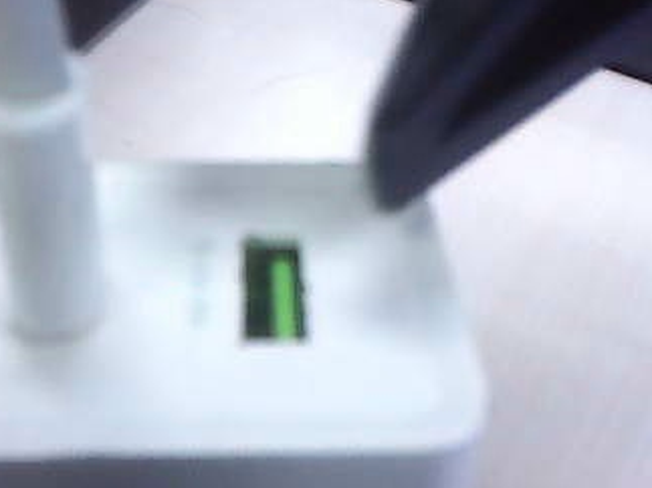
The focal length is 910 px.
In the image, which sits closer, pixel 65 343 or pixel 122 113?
pixel 65 343

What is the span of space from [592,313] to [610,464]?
46 millimetres

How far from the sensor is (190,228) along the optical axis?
6.8 centimetres

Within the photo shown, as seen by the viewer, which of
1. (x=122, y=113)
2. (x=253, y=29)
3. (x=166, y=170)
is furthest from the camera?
(x=253, y=29)

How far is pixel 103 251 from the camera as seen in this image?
0.215 feet

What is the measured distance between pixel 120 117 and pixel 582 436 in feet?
0.494

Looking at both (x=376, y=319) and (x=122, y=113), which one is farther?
(x=122, y=113)

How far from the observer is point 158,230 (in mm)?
68

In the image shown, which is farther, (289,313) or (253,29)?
(253,29)

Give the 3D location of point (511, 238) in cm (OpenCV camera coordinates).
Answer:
(5.1, -0.2, 25.8)

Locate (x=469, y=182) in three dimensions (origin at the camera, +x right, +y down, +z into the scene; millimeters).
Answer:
(43, -18, 274)

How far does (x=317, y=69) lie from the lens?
304 millimetres

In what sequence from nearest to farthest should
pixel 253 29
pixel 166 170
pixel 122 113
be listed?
pixel 166 170 → pixel 122 113 → pixel 253 29

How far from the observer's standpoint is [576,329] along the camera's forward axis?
0.237m

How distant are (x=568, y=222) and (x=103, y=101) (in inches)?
5.53

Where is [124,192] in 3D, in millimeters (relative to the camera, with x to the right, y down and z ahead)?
(-16, -4, 71)

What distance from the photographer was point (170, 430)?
0.177ft

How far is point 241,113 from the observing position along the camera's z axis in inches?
10.89

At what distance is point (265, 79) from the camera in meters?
0.294

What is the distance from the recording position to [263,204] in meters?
0.072

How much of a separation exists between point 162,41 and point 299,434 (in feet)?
0.860

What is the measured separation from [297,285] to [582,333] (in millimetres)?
185
